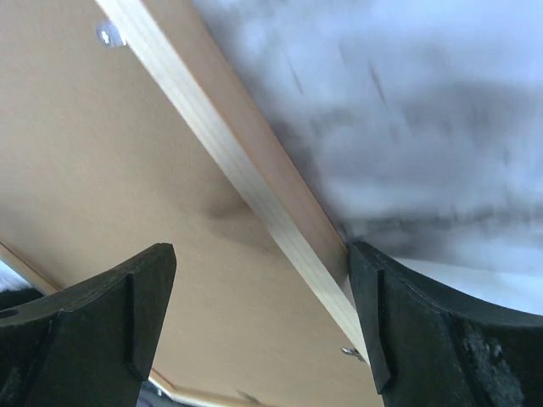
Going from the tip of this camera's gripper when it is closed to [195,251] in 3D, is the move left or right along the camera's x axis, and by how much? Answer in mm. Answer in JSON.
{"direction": "left", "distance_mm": 39}

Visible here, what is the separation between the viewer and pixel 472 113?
0.097 m

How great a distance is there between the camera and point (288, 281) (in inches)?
6.93

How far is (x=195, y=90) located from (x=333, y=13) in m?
0.047

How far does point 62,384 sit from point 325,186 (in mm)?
104

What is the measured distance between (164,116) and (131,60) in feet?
0.077

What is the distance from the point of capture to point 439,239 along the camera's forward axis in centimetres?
13.0

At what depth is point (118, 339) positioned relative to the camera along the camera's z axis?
9.4 cm

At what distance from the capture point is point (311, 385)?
0.247 m

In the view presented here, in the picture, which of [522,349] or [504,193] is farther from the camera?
[504,193]

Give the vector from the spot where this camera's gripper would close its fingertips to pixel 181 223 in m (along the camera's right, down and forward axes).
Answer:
(-0.043, -0.010, 0.030)

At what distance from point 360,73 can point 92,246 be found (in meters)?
0.225

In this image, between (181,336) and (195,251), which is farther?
(181,336)

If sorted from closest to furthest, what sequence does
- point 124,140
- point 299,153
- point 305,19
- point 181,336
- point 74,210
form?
point 305,19 → point 299,153 → point 124,140 → point 74,210 → point 181,336

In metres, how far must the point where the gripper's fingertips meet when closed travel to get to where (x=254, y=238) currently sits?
0.016

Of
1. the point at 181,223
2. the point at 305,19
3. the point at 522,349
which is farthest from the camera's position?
the point at 181,223

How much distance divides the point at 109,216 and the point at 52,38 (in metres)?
0.104

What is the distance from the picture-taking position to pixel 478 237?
4.85 inches

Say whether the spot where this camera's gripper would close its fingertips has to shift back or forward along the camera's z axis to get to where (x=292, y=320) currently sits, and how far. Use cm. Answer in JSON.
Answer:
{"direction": "forward", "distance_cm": 5.0}

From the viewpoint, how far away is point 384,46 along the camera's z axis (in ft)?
0.311

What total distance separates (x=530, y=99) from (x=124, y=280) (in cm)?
12.6

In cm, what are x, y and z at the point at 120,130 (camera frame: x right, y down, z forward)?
(-7.1, -3.4, 15.2)

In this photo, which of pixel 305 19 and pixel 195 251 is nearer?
pixel 305 19

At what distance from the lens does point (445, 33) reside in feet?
0.287

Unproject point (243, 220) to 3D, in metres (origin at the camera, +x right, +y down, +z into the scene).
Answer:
(-0.014, 0.007, 0.158)

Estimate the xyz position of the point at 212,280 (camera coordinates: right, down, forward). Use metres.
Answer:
(-0.038, 0.046, 0.204)

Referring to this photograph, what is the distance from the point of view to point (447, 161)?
0.359 feet
